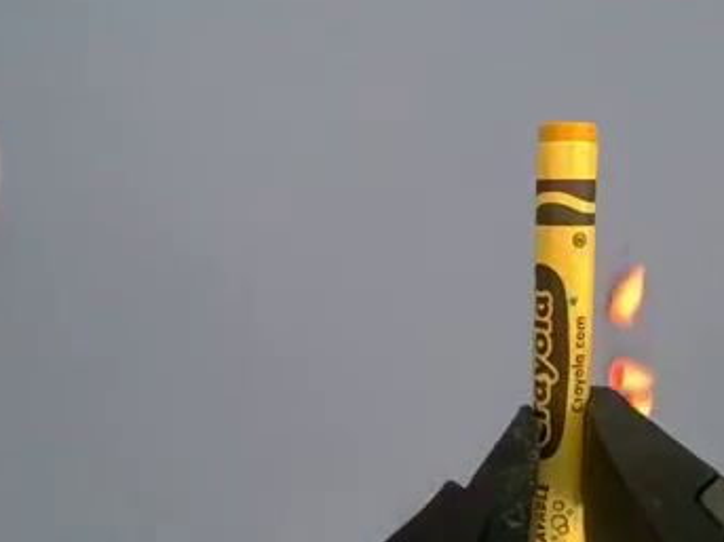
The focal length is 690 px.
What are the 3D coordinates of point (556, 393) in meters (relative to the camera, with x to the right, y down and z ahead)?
(0.027, 0.017, 0.090)

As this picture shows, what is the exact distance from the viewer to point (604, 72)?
11.96 inches

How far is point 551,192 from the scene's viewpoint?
0.293ft

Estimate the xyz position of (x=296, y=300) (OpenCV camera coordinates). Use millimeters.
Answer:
(-21, 10, 240)

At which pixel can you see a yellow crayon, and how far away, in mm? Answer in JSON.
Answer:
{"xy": [566, 296], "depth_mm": 89}

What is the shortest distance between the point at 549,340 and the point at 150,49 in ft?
0.573

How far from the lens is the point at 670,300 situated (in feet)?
1.066

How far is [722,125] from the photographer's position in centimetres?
34.1

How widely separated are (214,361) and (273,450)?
3.7 centimetres

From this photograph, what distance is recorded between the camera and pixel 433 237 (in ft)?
0.867

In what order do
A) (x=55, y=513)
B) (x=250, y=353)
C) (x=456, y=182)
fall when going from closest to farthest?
1. (x=55, y=513)
2. (x=250, y=353)
3. (x=456, y=182)

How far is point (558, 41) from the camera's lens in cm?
29.2

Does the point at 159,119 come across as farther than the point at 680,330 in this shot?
No

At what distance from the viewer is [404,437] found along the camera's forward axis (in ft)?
0.848

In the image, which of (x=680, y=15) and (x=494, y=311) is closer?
(x=494, y=311)

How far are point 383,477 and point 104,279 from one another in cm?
11.9

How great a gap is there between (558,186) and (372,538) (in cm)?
19.9

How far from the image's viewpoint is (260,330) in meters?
0.235
